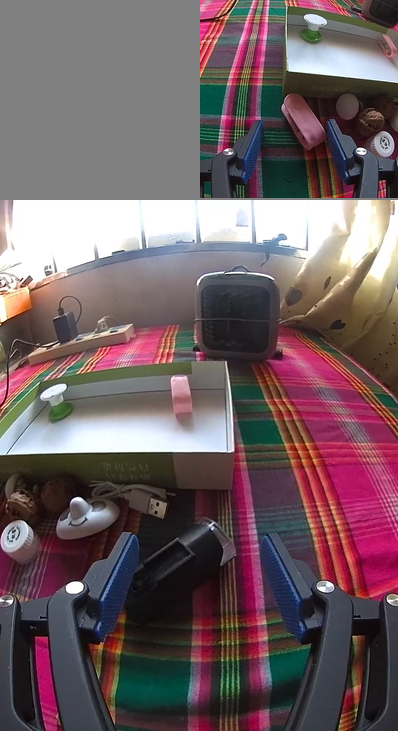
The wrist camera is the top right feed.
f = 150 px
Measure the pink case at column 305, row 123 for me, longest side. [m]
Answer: About 0.047 m, I think.
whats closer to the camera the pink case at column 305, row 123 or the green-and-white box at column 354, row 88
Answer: The pink case.
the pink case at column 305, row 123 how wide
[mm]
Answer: I'd estimate 22 mm.
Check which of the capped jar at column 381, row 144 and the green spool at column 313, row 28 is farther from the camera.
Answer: It would be the green spool.
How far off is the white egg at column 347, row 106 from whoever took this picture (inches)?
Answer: The depth is 5.2 in.
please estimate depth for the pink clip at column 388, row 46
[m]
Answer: That's 0.224 m.
